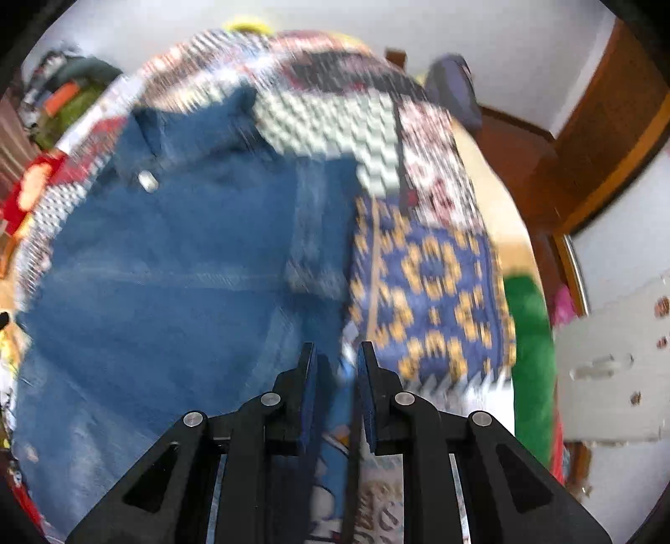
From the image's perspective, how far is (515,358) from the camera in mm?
136

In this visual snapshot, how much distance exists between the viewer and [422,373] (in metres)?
0.149

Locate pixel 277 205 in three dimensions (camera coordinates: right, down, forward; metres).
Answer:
(-0.046, -0.058, 0.184)

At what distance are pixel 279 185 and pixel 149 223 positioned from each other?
13.5cm

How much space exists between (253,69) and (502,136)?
1524mm

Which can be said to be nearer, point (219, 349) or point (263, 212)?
point (219, 349)

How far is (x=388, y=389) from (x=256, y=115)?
31.6 cm

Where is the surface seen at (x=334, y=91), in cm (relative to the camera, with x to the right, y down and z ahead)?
(-0.5, -26.6, 28.7)

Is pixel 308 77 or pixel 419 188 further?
pixel 308 77

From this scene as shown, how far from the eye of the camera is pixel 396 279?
176 mm

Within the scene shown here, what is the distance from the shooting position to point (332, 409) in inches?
5.43

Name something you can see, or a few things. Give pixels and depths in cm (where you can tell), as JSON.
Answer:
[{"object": "jacket", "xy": [189, 272], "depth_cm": 16.6}, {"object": "green blanket", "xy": [529, 335], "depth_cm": 14.0}, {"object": "wooden door", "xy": [607, 138]}]

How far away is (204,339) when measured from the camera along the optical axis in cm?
14.1

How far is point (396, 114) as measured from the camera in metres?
0.240

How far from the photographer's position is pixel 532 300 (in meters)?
0.153

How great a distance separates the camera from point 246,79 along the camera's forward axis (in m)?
0.271

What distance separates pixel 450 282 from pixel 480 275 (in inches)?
0.97

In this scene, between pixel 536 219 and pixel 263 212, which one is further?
pixel 536 219
